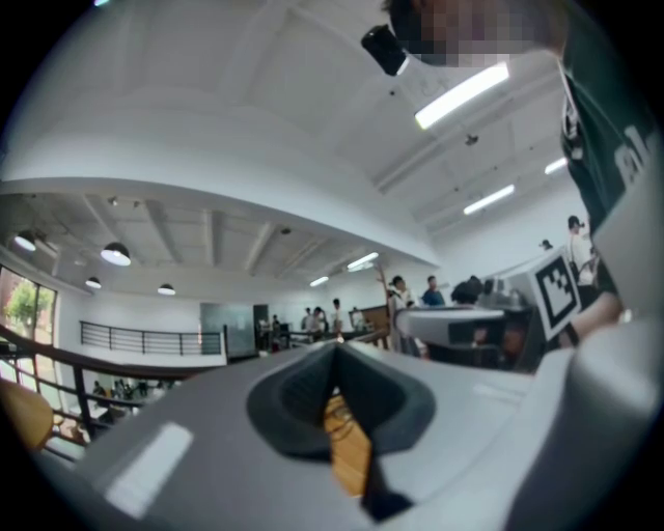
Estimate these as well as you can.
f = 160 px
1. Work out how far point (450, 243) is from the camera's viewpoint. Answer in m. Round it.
~4.01 m
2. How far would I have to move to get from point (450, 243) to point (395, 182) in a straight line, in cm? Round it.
~284 cm
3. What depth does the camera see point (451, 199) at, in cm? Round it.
~314 cm
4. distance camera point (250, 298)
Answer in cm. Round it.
~621 cm
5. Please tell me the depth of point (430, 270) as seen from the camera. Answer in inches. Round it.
~178 in
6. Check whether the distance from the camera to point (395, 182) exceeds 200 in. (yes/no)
No
